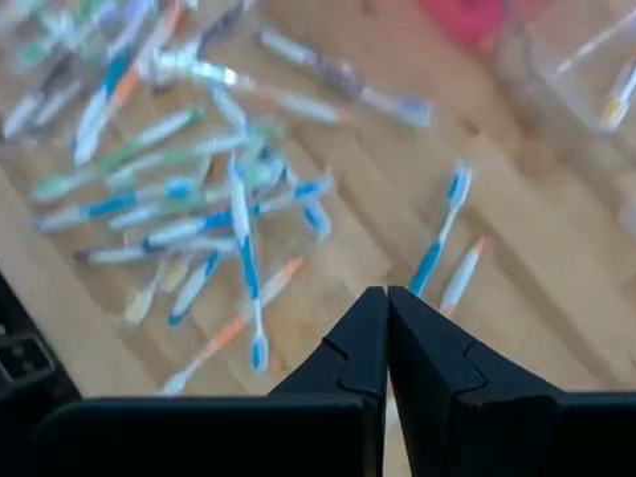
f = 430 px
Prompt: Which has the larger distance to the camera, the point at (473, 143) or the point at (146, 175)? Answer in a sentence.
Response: Of the two, the point at (473, 143) and the point at (146, 175), the farther is the point at (146, 175).

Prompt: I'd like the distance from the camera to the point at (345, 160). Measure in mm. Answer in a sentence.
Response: The depth of the point at (345, 160) is 387 millimeters.

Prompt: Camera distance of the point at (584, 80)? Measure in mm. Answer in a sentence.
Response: From where the picture was taken, the point at (584, 80) is about 342 millimeters away.

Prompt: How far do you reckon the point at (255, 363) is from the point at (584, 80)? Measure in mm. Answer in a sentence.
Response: Measured in 3D, the distance from the point at (255, 363) to the point at (584, 80) is 374 millimeters.

